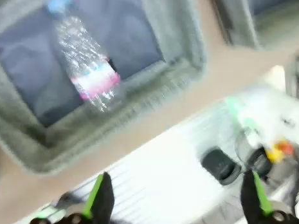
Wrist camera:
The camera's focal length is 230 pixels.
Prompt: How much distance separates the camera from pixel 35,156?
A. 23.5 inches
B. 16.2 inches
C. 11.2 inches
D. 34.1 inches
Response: C.

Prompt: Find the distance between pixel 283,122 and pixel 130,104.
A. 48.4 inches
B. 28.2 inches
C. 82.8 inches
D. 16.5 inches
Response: D.

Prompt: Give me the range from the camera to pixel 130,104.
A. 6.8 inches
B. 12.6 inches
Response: B.

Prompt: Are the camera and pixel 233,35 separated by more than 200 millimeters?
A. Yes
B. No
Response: A.

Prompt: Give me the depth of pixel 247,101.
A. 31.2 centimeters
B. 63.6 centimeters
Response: B.

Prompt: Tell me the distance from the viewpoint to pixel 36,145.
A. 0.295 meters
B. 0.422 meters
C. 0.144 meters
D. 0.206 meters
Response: A.

